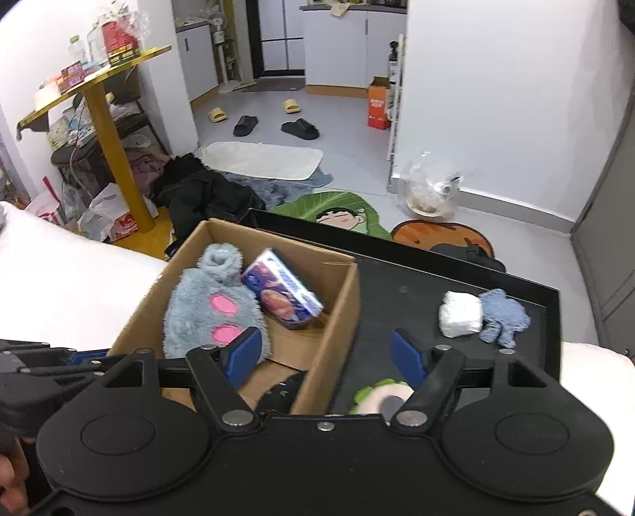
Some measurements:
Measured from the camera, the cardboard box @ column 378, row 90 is 147.1cm away.
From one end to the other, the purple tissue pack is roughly 7.4cm.
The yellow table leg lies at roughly 84.9cm from the camera.
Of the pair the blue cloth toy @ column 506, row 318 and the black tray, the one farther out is the black tray.
